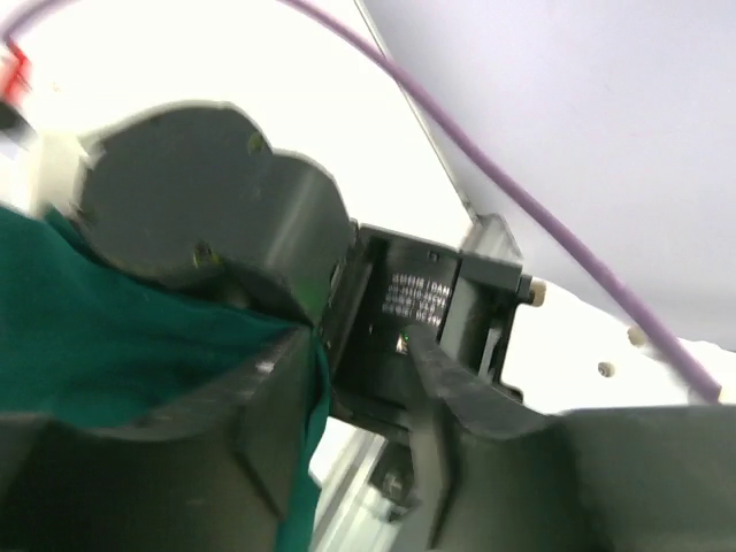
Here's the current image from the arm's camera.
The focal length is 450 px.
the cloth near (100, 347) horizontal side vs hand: left
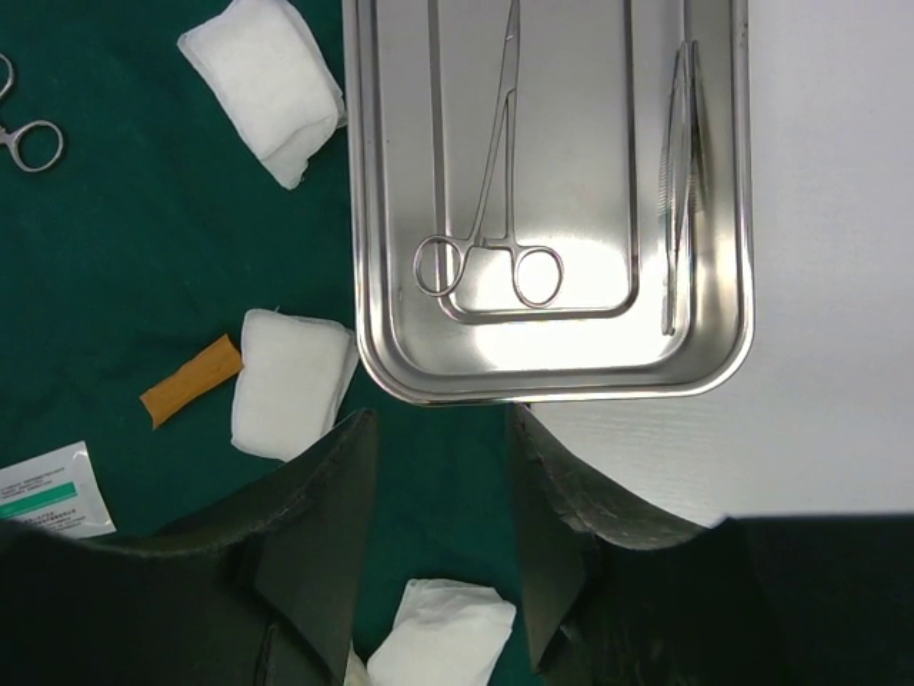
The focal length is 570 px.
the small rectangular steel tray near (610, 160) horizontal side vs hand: right
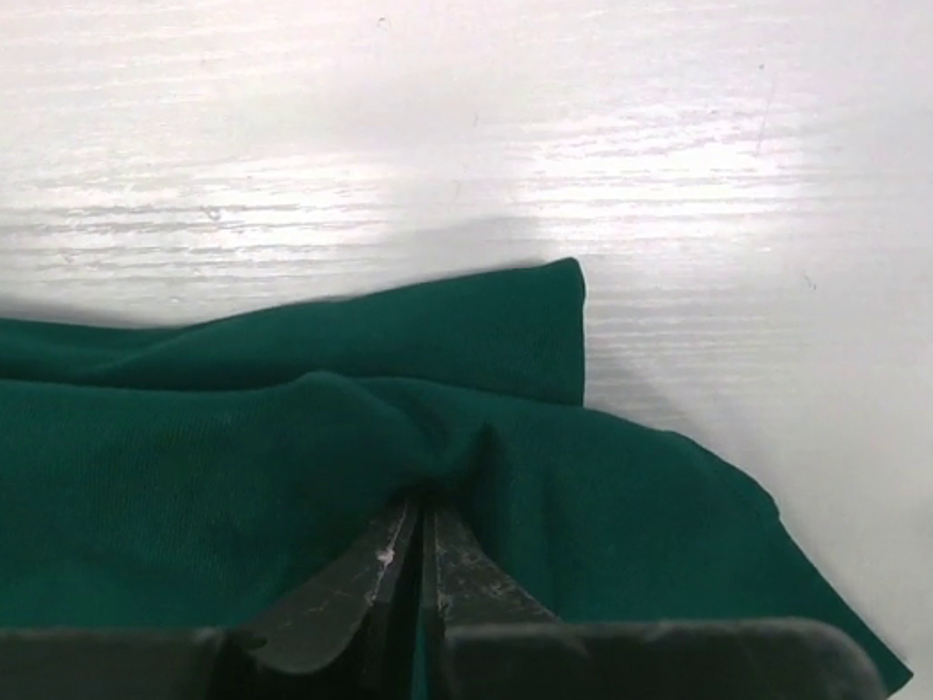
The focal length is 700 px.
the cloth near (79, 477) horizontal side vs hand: left
